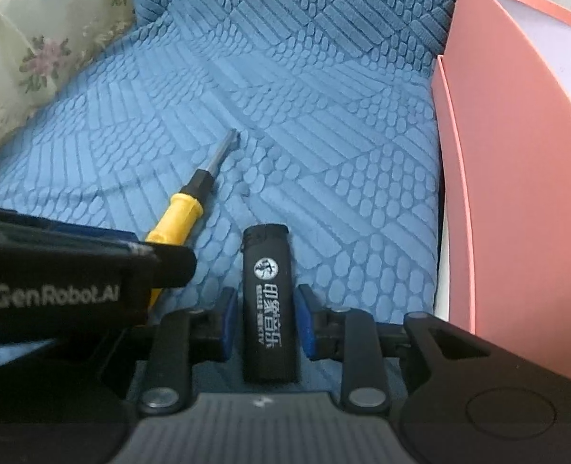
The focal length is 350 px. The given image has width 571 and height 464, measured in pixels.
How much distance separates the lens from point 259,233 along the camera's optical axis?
0.150m

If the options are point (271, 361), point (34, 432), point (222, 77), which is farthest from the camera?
point (222, 77)

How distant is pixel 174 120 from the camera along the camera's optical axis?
249mm

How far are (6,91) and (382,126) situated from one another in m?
0.334

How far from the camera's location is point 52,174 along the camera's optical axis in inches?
8.41

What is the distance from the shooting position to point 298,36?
313mm

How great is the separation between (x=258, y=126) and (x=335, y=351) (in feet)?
0.626

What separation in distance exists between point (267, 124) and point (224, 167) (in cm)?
5.2

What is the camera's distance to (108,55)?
12.14 inches

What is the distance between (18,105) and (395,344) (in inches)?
13.79

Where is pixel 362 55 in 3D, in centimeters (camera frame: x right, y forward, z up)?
(7.9, 30.7, 17.4)

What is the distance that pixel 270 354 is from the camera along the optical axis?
0.122 metres

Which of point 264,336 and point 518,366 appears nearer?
point 518,366

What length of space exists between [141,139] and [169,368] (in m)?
0.214

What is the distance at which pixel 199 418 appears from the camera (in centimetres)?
5.1

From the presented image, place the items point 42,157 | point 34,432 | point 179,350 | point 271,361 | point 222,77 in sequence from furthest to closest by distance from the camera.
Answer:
1. point 222,77
2. point 42,157
3. point 271,361
4. point 179,350
5. point 34,432

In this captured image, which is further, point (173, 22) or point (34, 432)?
point (173, 22)

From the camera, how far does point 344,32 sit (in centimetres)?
29.7

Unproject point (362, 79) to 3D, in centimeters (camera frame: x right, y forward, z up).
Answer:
(7.2, 28.6, 13.7)

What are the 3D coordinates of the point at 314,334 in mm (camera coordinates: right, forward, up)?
(8, 95, -29)

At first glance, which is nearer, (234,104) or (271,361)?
(271,361)

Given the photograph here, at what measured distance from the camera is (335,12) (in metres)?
0.284

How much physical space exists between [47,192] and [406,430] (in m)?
0.251
